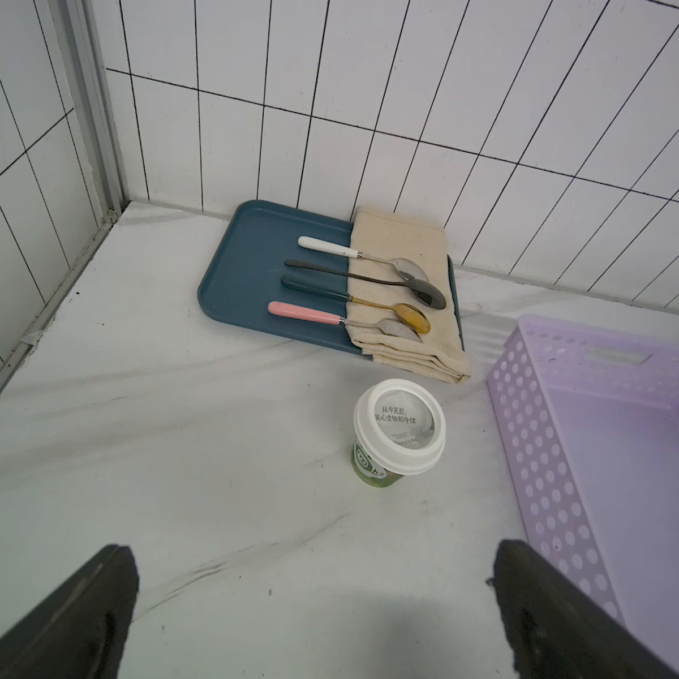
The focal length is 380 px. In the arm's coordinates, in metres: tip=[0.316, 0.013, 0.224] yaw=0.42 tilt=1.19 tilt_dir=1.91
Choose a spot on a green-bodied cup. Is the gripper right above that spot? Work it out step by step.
Green-bodied cup: pixel (399, 426)
Going straight down, the gripper lands at: (239, 641)
Gap right in the image ≈ 0.109 m
Gap up in the image ≈ 0.127 m
Image right, in the arm's axes = (cos(yaw), sin(yaw)) = (cos(0.42), sin(0.42)) = (0.913, 0.408)
Image up, in the arm's axes = (-sin(yaw), cos(yaw)) = (-0.408, 0.913)
Move = gap right × image right + gap up × image up = 0.109 × (0.913, 0.408) + 0.127 × (-0.408, 0.913) = (0.048, 0.160) m
New position = tip + move = (0.316, 0.013) + (0.048, 0.160) = (0.364, 0.173) m
Length of the move = √(0.048² + 0.160²) = 0.167 m
Lined up (within 0.02 m)? 0.167 ≥ 0.02, so no
